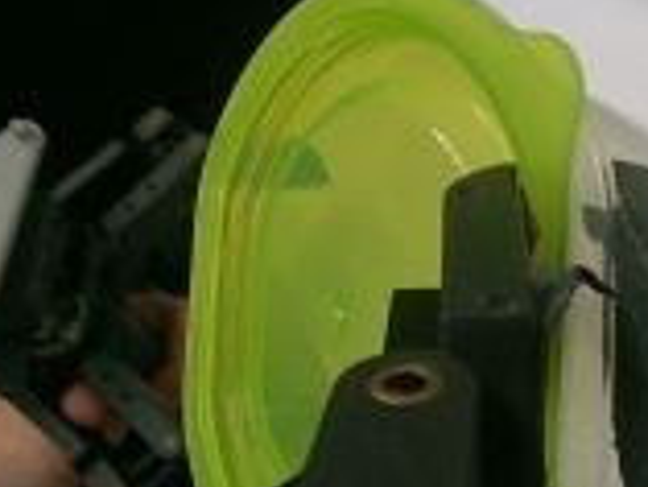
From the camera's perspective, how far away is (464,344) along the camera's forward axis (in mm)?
80

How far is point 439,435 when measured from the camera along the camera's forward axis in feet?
0.223

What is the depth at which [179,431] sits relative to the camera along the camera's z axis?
0.983 feet

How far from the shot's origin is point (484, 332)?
80mm

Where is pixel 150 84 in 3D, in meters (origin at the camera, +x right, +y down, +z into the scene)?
(-0.211, -0.201, 1.170)

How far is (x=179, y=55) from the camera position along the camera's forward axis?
116.1 cm

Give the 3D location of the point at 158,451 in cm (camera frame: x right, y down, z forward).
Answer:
(-5.1, 6.6, 30.6)

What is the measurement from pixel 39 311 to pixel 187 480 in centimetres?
7.4

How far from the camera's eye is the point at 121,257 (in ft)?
1.120

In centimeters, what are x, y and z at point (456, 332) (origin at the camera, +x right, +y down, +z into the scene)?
(1.2, 0.8, 8.0)

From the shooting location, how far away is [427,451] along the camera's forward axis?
66 millimetres

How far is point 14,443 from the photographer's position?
0.371 meters

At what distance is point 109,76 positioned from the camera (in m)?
1.154
